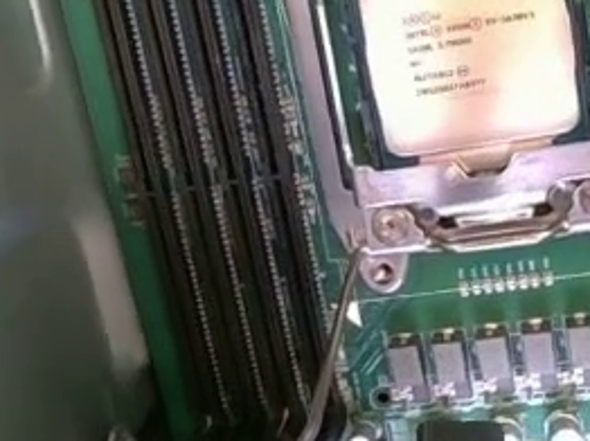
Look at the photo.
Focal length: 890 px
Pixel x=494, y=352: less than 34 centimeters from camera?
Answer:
yes
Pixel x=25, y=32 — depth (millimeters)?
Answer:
About 200 millimeters.
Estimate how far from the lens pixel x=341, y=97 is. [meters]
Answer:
0.198 meters or so.
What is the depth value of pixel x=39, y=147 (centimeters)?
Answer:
Depth: 20.1 centimeters.
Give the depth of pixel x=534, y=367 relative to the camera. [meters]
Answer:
Somewhere near 0.199 meters.
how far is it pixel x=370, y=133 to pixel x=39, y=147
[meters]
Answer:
They're about 0.073 meters apart.
